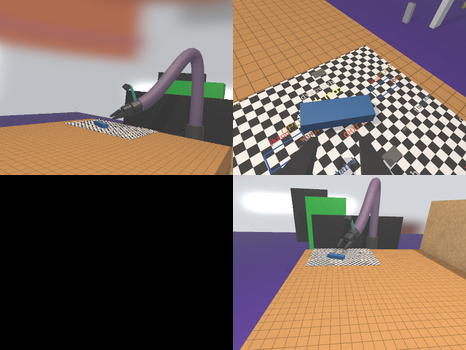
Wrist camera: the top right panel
Question: Compute the depth of the block in camera coordinates.
1. 0.102 meters
2. 0.179 meters
3. 0.058 meters
Answer: 2

Question: Work out how far left or right the block is from the claw.
Answer: Left by 0.006 meters

